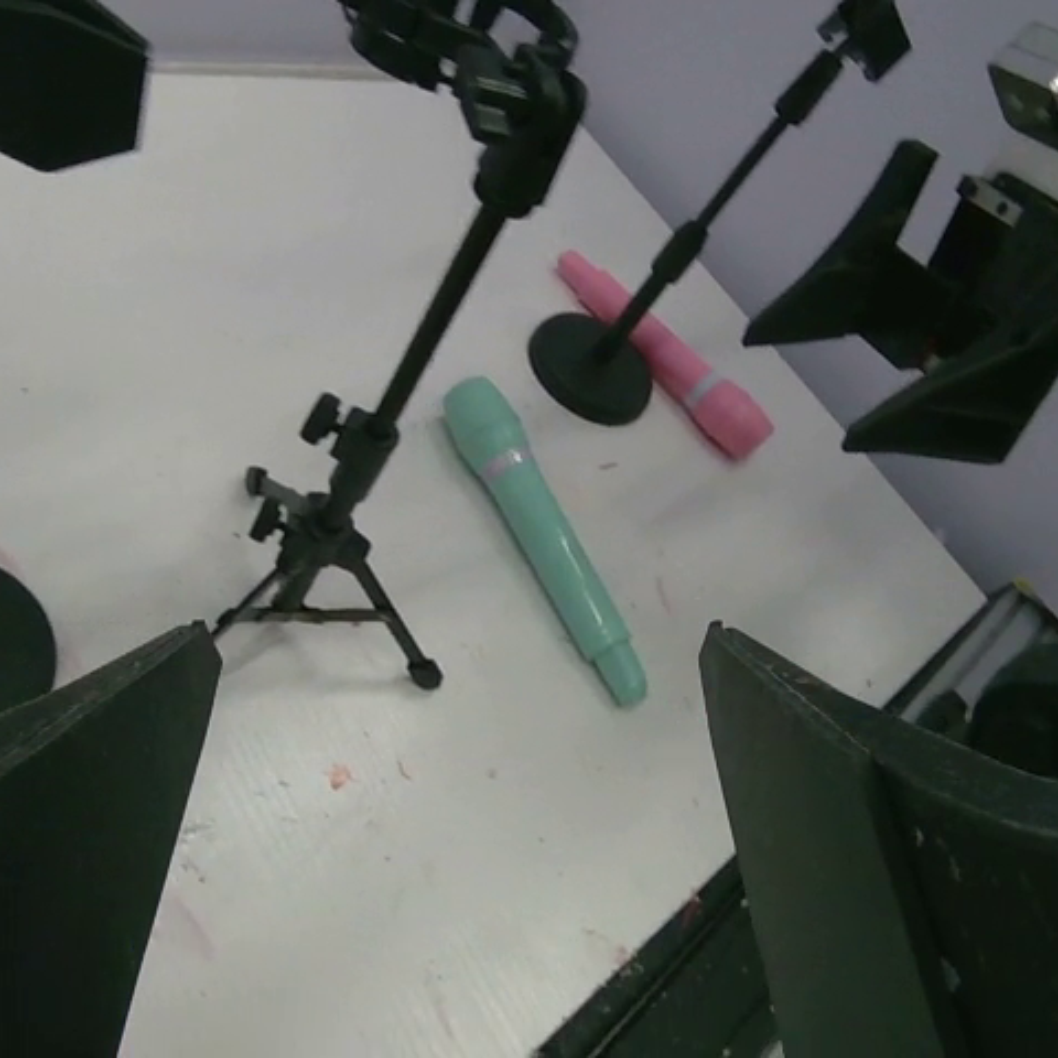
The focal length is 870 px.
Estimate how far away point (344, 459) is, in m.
0.35
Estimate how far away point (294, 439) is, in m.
0.53
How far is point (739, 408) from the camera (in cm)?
69.9
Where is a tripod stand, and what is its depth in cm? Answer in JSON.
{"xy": [523, 104], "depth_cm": 23.0}
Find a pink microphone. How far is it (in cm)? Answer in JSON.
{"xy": [719, 406], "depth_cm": 70.2}
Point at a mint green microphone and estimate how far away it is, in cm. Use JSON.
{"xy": [483, 428], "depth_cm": 55.5}
